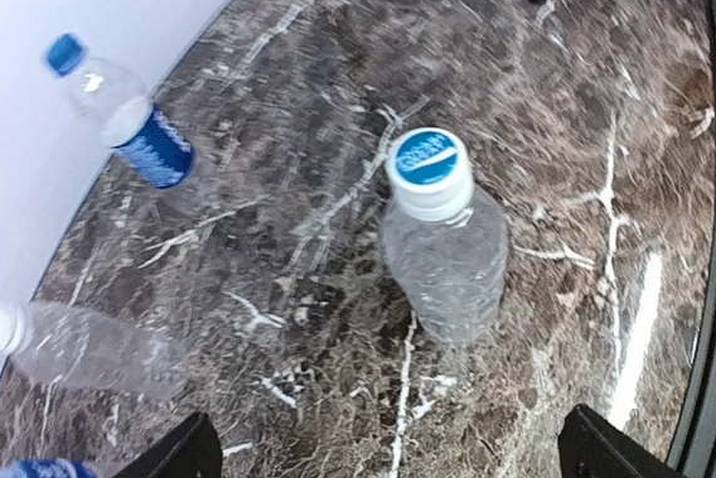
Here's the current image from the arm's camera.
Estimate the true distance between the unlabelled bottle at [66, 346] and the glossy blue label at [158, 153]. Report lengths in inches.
Approx. 7.2 in
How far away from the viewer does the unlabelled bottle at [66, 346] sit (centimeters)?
Approx. 21.9 cm
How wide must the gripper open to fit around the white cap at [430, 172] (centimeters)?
Approx. 3.0 cm
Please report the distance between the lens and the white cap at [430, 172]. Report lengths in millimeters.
Approx. 155 mm
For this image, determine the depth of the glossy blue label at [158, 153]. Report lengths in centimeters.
Approx. 34.0 cm
